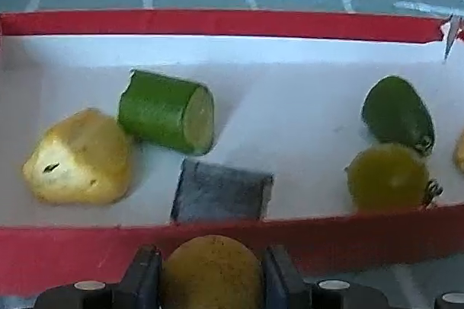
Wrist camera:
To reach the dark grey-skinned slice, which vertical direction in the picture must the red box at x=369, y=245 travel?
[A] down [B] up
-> [B] up
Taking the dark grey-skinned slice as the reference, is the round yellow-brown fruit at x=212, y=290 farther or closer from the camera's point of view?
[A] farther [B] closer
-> [B] closer
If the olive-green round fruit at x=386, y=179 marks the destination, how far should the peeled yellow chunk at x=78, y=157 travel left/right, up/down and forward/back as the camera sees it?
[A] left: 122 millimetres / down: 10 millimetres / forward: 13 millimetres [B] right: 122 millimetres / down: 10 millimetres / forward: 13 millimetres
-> [B] right: 122 millimetres / down: 10 millimetres / forward: 13 millimetres
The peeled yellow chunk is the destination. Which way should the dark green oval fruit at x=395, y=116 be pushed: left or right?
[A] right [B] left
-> [B] left
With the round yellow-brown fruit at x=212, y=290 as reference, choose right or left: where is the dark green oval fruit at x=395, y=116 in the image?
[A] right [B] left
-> [A] right
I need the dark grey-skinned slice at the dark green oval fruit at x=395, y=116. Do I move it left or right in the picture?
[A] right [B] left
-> [A] right
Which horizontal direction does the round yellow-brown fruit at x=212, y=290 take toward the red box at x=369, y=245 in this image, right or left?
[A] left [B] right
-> [B] right
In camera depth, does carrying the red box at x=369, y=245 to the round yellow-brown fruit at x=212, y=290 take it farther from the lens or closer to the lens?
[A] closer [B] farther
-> [A] closer
